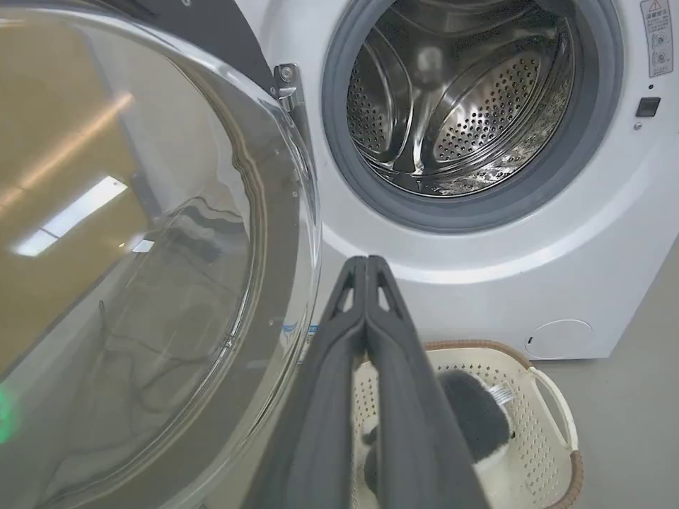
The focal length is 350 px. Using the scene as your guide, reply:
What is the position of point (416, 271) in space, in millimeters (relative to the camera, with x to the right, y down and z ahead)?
(116, 27, 519)

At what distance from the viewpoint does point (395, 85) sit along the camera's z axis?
2.304 ft

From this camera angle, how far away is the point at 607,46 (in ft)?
1.032

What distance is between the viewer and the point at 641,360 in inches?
23.58

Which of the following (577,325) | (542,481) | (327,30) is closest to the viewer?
(327,30)

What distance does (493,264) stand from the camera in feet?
1.635

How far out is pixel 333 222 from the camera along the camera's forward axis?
19.25 inches

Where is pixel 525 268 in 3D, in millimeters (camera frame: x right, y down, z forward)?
(270, 22, 481)

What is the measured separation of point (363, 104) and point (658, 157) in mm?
535

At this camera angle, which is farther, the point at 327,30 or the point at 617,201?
the point at 617,201

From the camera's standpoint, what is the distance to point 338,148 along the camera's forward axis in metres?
0.424

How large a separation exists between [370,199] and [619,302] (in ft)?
1.400

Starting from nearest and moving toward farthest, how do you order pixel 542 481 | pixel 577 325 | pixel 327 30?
pixel 327 30
pixel 542 481
pixel 577 325

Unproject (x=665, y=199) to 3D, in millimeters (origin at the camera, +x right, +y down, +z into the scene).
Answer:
(410, -70, 387)

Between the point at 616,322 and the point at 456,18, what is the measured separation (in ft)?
1.965

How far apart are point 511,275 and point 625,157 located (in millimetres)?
209

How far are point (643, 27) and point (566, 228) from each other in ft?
0.805

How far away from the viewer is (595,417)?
0.537m

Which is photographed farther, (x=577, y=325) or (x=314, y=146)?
(x=577, y=325)

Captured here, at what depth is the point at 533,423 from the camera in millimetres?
448

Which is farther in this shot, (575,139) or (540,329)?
(540,329)

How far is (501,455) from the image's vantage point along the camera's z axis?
447 millimetres

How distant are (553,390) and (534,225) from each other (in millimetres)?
219
